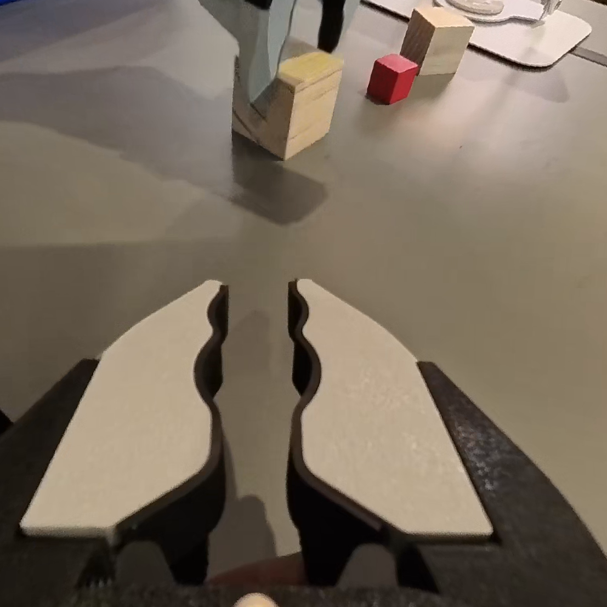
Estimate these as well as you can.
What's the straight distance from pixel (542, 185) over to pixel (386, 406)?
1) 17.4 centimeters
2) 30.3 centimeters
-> 2
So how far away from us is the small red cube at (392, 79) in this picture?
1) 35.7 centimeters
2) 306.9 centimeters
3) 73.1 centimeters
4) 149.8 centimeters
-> 1
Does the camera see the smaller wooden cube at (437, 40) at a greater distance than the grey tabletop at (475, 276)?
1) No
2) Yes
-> 2
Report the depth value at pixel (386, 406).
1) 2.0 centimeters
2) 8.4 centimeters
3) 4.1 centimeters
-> 2
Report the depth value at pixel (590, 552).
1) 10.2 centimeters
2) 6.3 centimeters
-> 2
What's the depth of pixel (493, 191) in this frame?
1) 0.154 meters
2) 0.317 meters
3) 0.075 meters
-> 2
